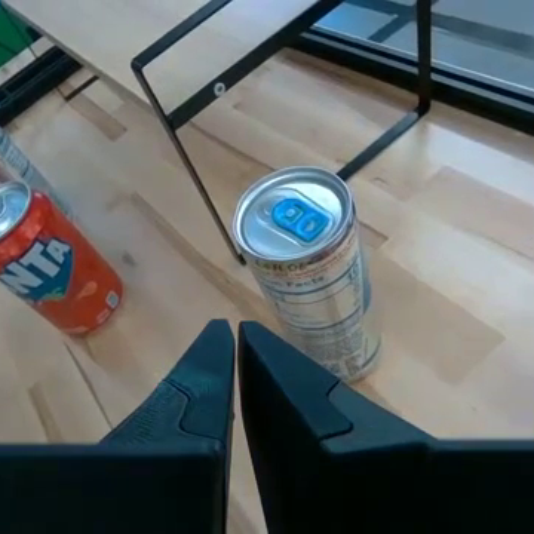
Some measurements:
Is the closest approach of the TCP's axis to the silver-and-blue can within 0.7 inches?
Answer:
no
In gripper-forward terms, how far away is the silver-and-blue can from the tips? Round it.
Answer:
about 3 inches
